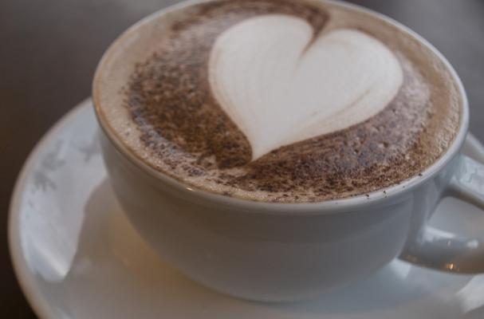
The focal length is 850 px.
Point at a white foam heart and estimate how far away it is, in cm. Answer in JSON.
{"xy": [298, 80], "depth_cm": 22.8}
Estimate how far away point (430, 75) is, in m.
0.234
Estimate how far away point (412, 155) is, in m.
0.203
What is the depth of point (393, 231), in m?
0.198
